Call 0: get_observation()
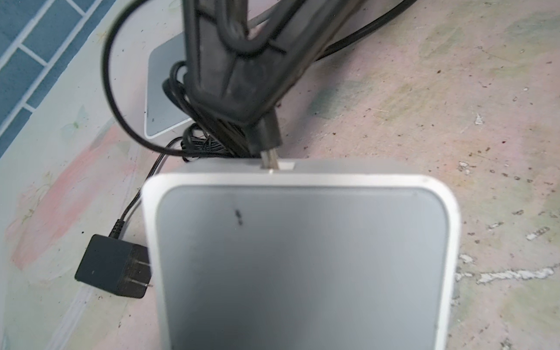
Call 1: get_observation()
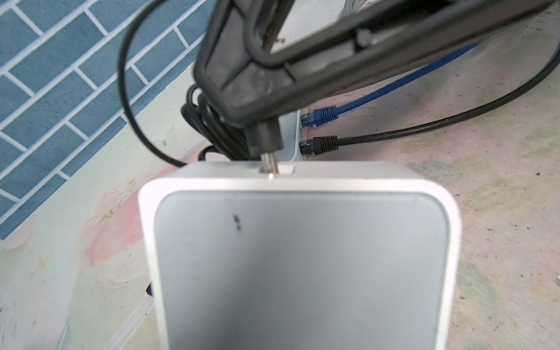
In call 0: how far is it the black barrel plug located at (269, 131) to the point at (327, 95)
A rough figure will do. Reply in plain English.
The actual distance between the black barrel plug located at (269, 131) and the point at (327, 95) is close to 18cm.
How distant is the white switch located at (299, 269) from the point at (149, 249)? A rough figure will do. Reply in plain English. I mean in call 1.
distance from the point at (149, 249) to the white switch located at (299, 269) is roughly 4cm
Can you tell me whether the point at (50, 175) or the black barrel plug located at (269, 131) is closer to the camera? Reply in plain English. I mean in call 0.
The nearer to the camera, of the point at (50, 175) and the black barrel plug located at (269, 131), is the black barrel plug located at (269, 131).
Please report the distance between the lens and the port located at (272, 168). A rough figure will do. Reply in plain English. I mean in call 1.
The photo places the port located at (272, 168) at a depth of 7cm.
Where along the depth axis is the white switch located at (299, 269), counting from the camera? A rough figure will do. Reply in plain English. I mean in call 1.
Along the camera's viewing axis, the white switch located at (299, 269) is 7cm out.
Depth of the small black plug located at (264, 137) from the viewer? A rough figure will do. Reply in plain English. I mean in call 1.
Relative to the camera, the small black plug located at (264, 137) sits at a depth of 7cm.
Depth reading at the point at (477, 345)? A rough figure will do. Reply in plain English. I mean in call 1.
The point at (477, 345) is at a depth of 15cm.
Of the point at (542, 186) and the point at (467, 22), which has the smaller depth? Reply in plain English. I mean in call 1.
In the depth comparison of the point at (542, 186) and the point at (467, 22), the closer one is the point at (467, 22).
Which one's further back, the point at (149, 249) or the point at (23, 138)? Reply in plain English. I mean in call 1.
Between the point at (149, 249) and the point at (23, 138), the more distant from the lens is the point at (23, 138).
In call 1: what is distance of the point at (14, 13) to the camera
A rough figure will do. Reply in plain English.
Seen from the camera, the point at (14, 13) lies at a depth of 39cm.
